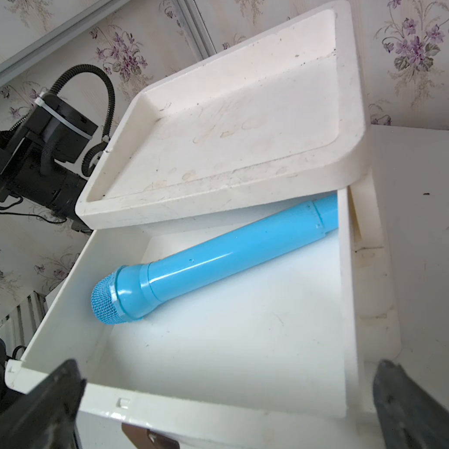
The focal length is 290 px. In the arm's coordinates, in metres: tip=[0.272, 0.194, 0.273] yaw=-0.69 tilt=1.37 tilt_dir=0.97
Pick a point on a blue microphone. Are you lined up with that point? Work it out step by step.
Blue microphone: pixel (137, 287)
Where the gripper would land if lowered straight down: (270, 424)
Error right in the picture ≈ -0.115 m
Error up in the picture ≈ 0.118 m
Picture right, in the arm's axes = (cos(yaw), sin(yaw)) = (cos(-0.69), sin(-0.69)) = (0.771, -0.637)
Picture up, in the arm's axes = (-sin(yaw), cos(yaw)) = (0.637, 0.771)
Move = error right × picture right + error up × picture up = -0.115 × (0.771, -0.637) + 0.118 × (0.637, 0.771) = (-0.013, 0.164) m
Goal = tip + move = (0.272, 0.194) + (-0.013, 0.164) = (0.259, 0.358) m
Length of the move = √((-0.013)² + 0.164²) = 0.165 m
Lined up (within 0.02 m)? 0.165 ≥ 0.02, so no
